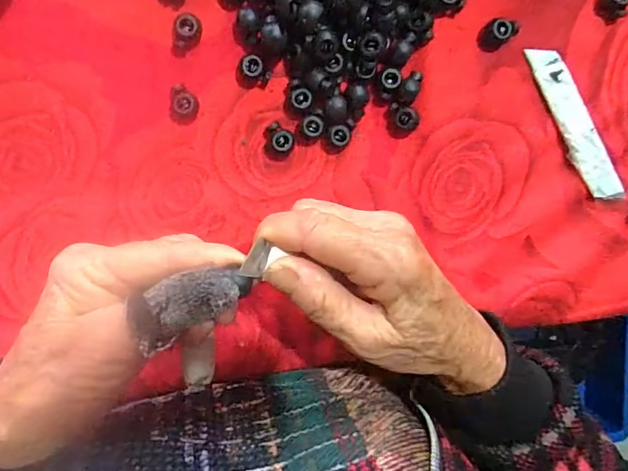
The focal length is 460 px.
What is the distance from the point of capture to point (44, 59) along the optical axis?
250 mm

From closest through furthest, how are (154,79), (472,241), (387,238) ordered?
1. (387,238)
2. (154,79)
3. (472,241)

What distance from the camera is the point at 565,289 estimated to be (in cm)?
29.3

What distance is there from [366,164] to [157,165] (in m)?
0.125

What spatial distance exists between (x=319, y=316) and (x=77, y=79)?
0.193 metres

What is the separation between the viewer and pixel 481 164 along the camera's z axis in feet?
0.912

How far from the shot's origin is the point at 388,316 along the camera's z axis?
20.7 cm

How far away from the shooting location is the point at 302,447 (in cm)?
23.1

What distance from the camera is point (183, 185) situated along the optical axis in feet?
0.878

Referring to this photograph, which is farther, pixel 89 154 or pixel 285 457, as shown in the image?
pixel 89 154

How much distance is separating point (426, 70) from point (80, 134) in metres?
0.208

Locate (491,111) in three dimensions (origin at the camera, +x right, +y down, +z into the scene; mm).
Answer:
(107, -75, 274)

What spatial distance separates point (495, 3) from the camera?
266mm

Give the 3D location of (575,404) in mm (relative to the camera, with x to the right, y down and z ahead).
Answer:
(136, 87, 246)

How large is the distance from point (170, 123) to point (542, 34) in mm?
229

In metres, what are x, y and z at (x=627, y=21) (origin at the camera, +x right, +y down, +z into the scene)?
(0.191, -0.131, 0.277)

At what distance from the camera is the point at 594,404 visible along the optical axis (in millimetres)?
623

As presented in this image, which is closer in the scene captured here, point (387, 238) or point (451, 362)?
point (387, 238)

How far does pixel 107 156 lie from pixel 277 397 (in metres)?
0.171

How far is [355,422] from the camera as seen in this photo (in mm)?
240

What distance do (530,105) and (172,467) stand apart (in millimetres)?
277

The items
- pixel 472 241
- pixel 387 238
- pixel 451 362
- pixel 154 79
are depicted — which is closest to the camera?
pixel 387 238

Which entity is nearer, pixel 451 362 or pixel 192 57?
pixel 451 362
